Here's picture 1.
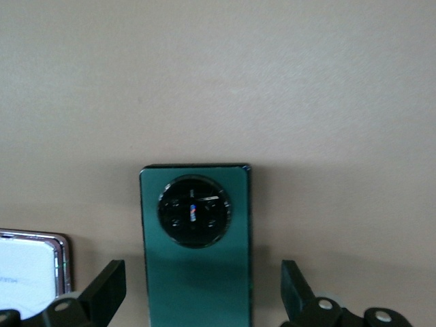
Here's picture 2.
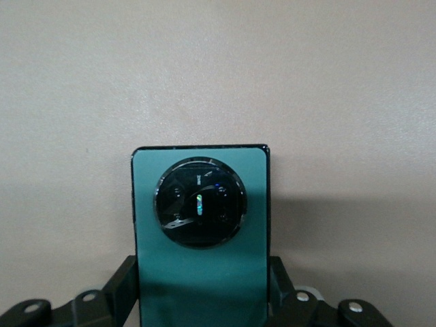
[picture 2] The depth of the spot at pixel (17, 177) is 16.5 cm.
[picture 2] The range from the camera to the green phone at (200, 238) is 12.7 cm.
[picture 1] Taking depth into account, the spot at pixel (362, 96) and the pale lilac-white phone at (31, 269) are 24.1 cm apart.
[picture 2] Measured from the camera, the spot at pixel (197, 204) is 12.6 cm away.
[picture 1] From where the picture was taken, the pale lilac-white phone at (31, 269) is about 17.6 cm away.
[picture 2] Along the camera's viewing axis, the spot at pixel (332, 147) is 16.1 cm out.
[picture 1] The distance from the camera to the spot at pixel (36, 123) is 18.2 cm.
